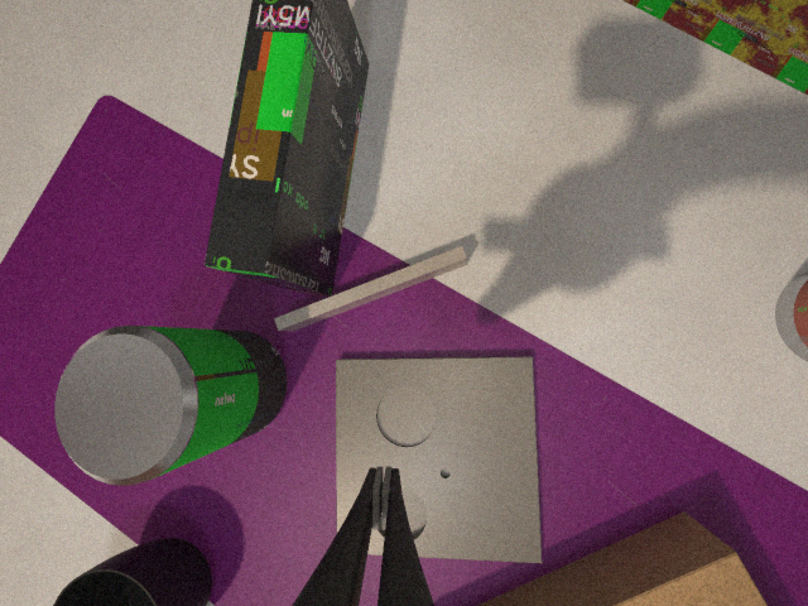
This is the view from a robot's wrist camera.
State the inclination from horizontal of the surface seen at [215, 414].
90 deg.
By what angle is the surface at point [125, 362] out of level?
0 deg.
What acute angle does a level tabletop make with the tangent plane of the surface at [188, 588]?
84 deg.
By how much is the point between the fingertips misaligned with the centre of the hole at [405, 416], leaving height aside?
0.4 inches.
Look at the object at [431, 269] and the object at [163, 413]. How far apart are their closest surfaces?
0.6 inches.
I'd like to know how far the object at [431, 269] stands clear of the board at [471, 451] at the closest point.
1.2 inches.
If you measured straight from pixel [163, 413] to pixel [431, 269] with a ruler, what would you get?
6.4 inches.
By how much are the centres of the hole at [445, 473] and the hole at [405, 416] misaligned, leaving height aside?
1.7 inches.
